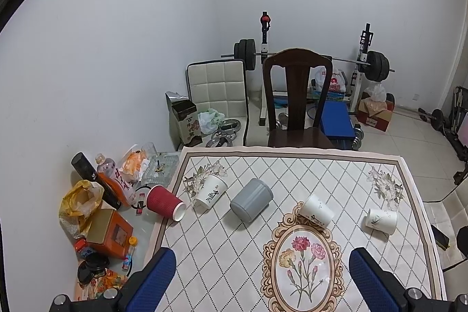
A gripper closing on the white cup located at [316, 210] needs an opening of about 2.5 inches.
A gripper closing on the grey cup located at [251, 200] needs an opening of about 3.3 inches.
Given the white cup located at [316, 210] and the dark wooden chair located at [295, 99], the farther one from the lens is the dark wooden chair.
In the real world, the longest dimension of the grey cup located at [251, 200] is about 4.7 inches.
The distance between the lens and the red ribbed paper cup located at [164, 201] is 22.5 inches.
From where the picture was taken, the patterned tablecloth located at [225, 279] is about 19.7 inches away.
